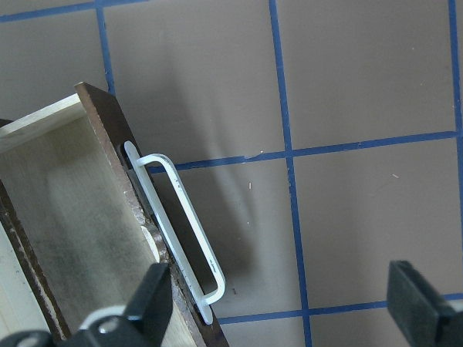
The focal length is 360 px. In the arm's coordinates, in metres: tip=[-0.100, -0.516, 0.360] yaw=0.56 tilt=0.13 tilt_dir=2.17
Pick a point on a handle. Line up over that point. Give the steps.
Handle: pixel (194, 223)
Where the gripper would land: (268, 191)
Error right in the image ≈ -0.077 m
Error up in the image ≈ -0.015 m
Image right, in the arm's axes = (cos(yaw), sin(yaw)) = (cos(0.56), sin(0.56)) = (0.847, 0.531)
Image up, in the arm's axes = (-sin(yaw), cos(yaw)) = (-0.531, 0.847)
Move = error right * image right + error up * image up = -0.077 * (0.847, 0.531) + (-0.015) * (-0.531, 0.847) = (-0.057, -0.054) m
New position = tip + move = (-0.100, -0.516) + (-0.057, -0.054) = (-0.157, -0.570) m
Length of the move = sqrt((-0.057)^2 + (-0.054)^2) = 0.079 m
Lined up already (within 0.02 m)? 0.079 >= 0.02, so no
